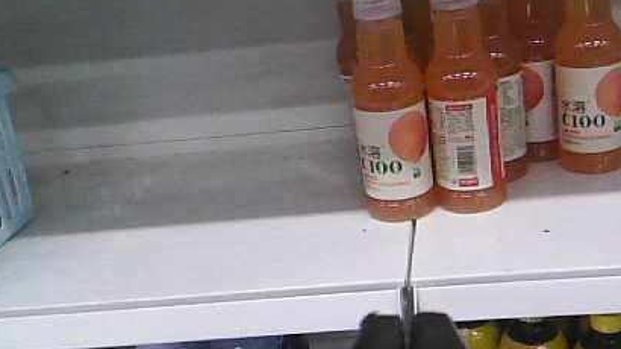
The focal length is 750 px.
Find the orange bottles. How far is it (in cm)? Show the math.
Position in the image: (444, 91)
Opposite edges: (428, 99), (496, 93)
Span in pixels = sqrt((496 - 428)^2 + (99 - 93)^2) = 68 px
Real span ≈ 5.7 cm
Distance = focal length * real span / span in pixels = 750 * 5.7 / 68 = 62.9 cm
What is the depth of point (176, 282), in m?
0.615
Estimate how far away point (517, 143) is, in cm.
71.6
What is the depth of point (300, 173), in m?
0.804
